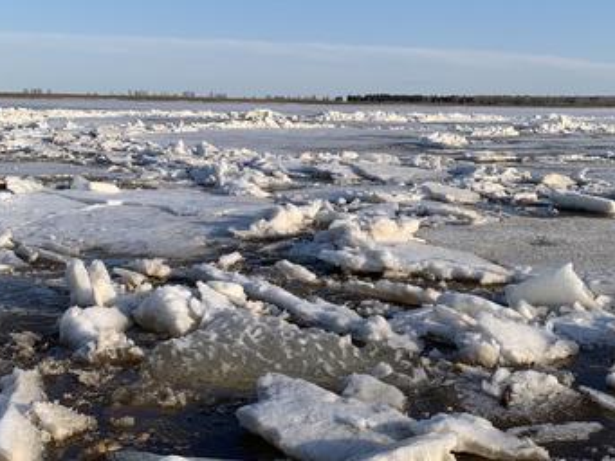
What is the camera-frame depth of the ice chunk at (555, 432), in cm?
286.5
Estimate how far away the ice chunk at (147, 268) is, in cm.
514.8
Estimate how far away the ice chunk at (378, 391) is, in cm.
309.6
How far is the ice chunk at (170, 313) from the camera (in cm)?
394.5
